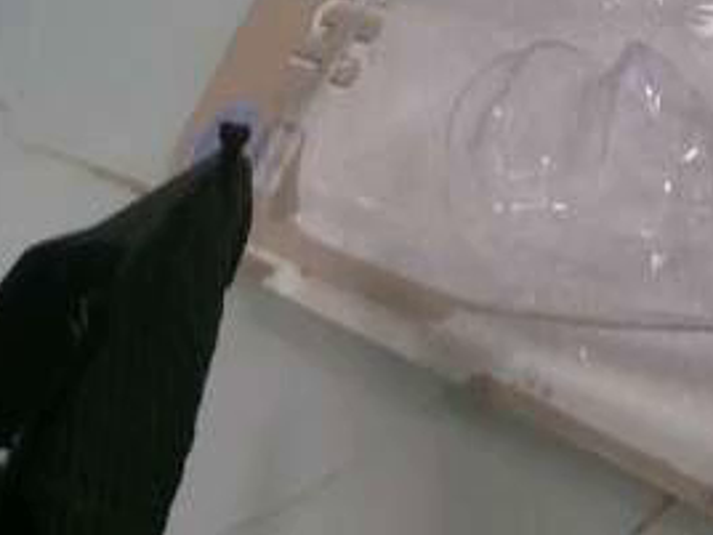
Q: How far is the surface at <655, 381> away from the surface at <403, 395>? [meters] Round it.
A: 0.04m.
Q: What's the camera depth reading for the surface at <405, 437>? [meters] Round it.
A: 0.15m.
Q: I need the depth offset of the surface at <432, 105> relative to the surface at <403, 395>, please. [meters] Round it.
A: 0.03m.
